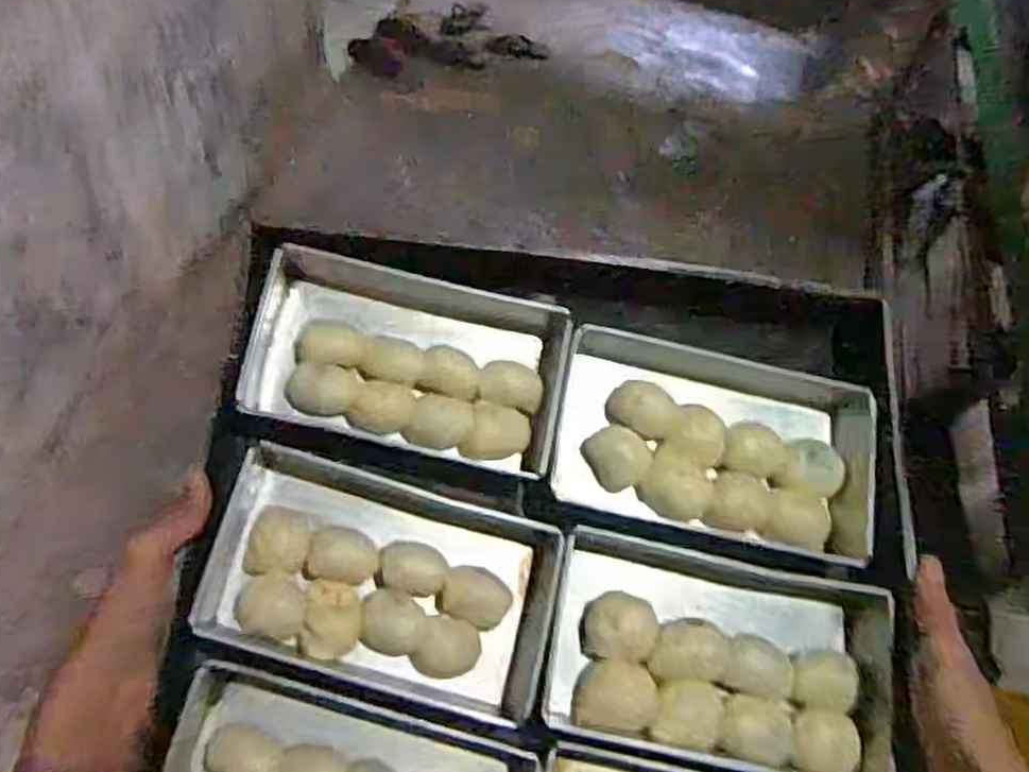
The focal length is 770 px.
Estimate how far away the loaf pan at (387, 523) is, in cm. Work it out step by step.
Edge pixels: (213, 537), (548, 636)
Physical size ≈ 22.7 cm
Size in pixels = sqrt((548 - 213)^2 + (636 - 537)^2) = 349 px
Distance = focal length * physical size / size in pixels = 770 * 22.7 / 349 = 50.1 cm
